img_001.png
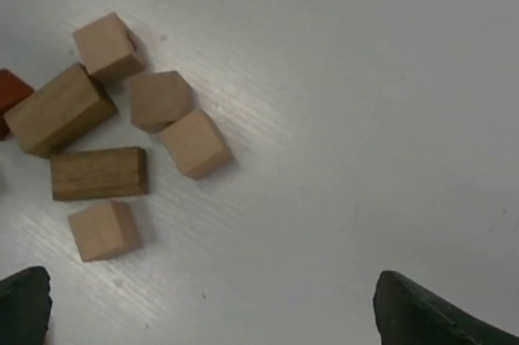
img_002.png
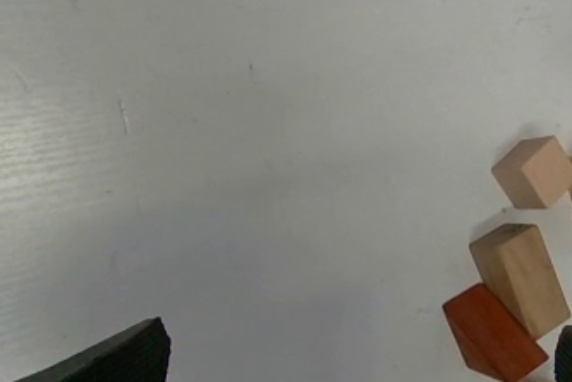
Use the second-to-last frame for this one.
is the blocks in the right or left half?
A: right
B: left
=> B
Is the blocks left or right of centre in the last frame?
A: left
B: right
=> B
